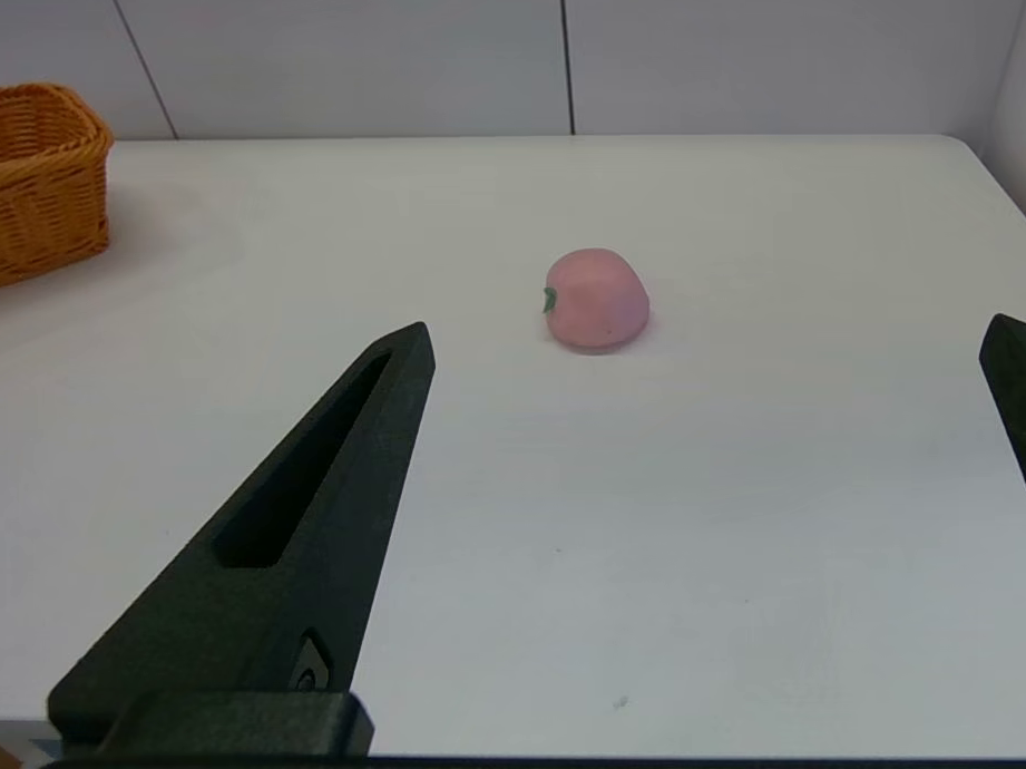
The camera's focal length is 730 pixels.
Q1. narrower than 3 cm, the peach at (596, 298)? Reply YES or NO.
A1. NO

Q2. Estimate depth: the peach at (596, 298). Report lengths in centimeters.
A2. approx. 42.7 cm

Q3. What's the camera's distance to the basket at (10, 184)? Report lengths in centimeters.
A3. approx. 46.6 cm

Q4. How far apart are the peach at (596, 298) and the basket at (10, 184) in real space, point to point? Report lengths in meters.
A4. approx. 0.409 m

